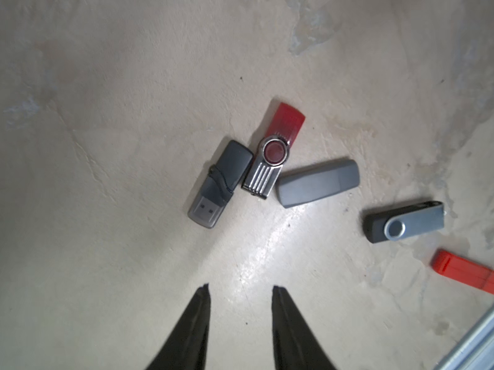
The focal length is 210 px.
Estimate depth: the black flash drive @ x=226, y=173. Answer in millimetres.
From where the picture was taken, the black flash drive @ x=226, y=173 is about 126 millimetres away.

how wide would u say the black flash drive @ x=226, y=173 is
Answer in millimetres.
The true width of the black flash drive @ x=226, y=173 is 18 millimetres.

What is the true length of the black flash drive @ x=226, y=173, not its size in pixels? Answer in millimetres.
The estimated length of the black flash drive @ x=226, y=173 is 53 millimetres.

